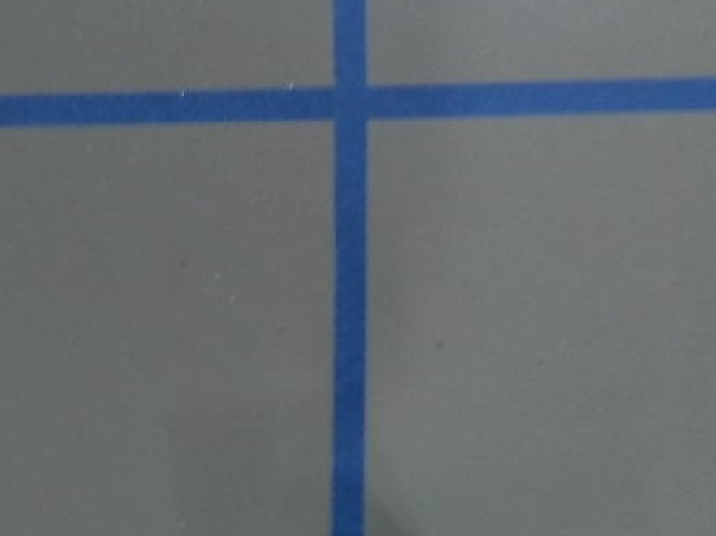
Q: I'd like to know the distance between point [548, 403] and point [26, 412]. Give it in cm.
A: 17.2
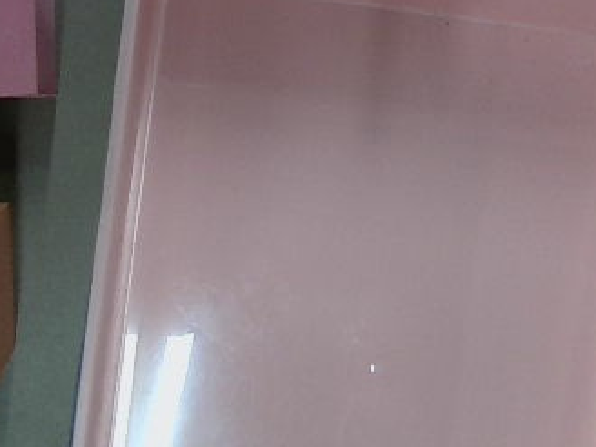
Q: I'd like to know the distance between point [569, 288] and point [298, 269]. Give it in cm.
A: 12.0
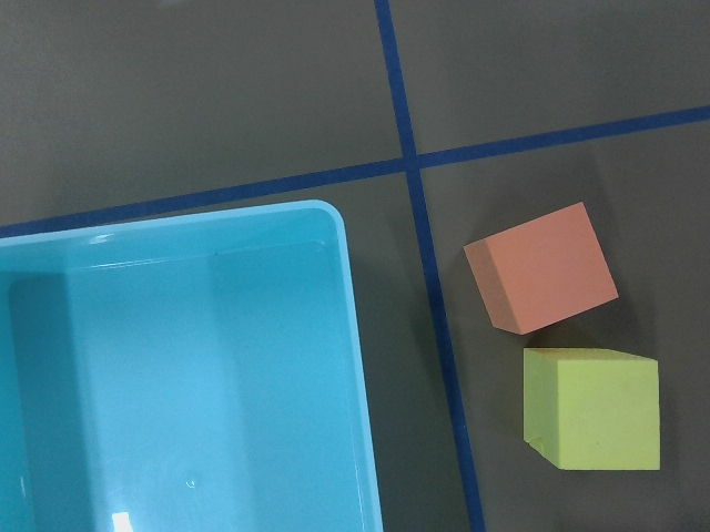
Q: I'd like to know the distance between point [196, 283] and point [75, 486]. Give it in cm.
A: 16.1
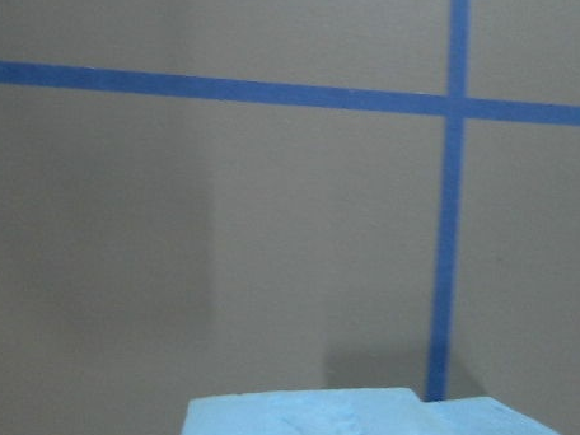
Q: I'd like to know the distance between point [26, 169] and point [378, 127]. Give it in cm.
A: 15.9
